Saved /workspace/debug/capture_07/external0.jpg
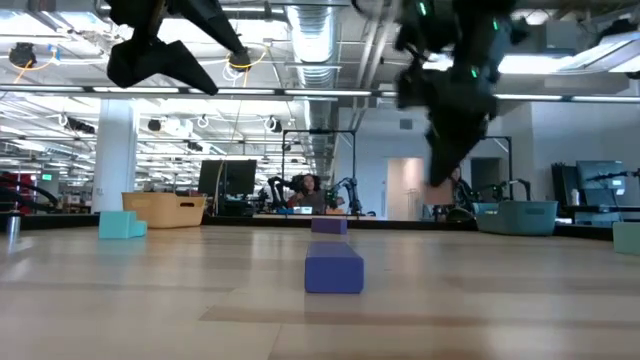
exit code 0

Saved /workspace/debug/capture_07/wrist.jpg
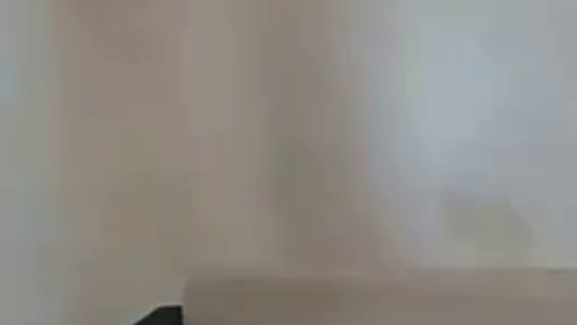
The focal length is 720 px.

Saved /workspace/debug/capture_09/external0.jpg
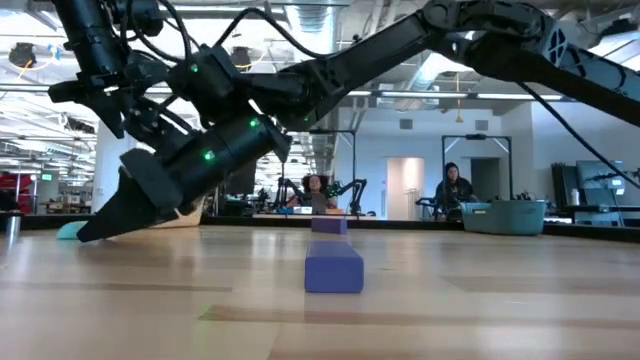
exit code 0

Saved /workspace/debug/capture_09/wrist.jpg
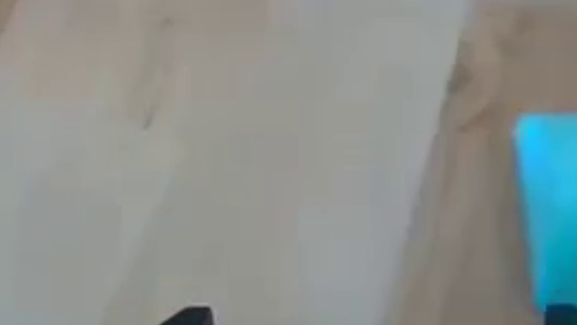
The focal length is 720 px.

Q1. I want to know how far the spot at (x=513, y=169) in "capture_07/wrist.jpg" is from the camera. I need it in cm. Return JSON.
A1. {"answer_cm": 17.9}

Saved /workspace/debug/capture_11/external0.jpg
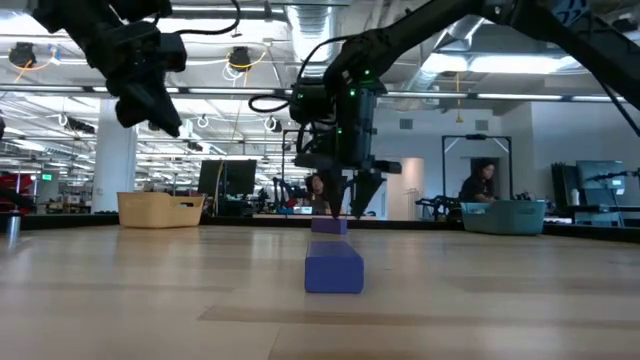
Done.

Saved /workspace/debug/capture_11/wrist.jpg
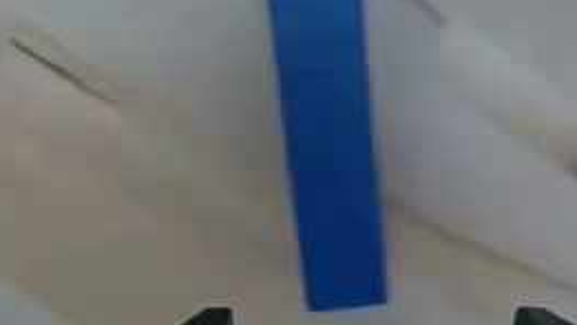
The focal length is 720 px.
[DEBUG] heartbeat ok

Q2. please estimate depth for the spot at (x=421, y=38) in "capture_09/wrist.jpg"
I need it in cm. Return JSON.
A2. {"answer_cm": 14.0}

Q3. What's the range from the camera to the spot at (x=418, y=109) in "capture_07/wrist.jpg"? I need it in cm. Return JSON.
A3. {"answer_cm": 18.0}

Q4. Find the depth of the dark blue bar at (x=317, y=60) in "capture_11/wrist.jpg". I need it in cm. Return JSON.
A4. {"answer_cm": 10.9}

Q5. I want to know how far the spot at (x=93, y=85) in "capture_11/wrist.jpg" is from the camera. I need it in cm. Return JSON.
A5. {"answer_cm": 13.1}

